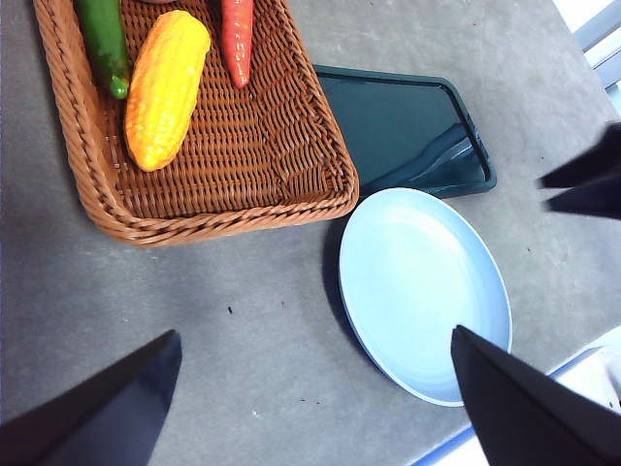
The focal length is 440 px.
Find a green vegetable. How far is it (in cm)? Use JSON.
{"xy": [105, 44], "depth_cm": 31.8}
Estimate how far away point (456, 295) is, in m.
0.452
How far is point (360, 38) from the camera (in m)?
0.547
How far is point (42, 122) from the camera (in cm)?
31.2
